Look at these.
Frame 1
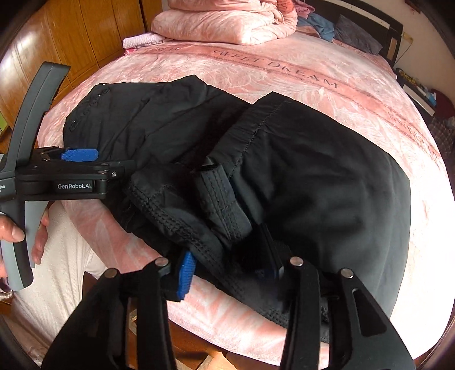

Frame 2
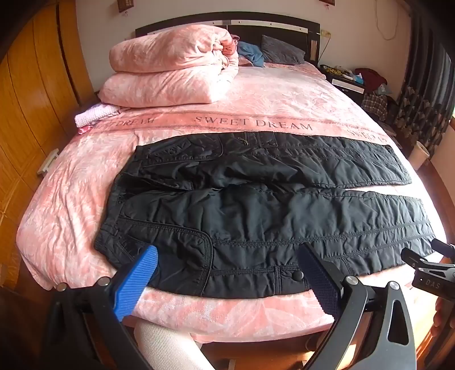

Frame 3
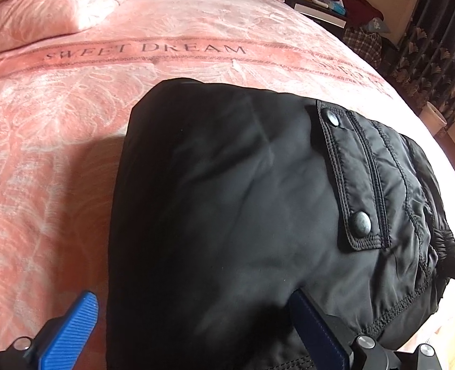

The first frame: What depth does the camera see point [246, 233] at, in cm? Estimated at 11.8 cm.
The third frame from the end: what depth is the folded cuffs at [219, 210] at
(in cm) It's roughly 11.1 cm from the lens.
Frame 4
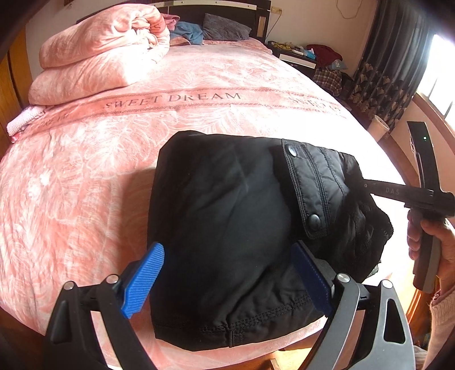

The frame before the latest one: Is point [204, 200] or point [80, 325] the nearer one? Point [80, 325] is nearer.
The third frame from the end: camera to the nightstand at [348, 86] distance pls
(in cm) Maybe 120.1 cm.
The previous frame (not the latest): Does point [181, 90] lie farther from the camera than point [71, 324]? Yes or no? yes
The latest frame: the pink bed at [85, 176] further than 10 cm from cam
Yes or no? yes
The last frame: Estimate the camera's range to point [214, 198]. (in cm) Somewhere near 16.1 cm.
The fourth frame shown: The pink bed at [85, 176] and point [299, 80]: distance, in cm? approx 89.8 cm
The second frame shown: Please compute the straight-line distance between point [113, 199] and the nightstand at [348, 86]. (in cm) Approximately 205.6 cm.
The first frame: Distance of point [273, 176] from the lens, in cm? About 13.4 cm.
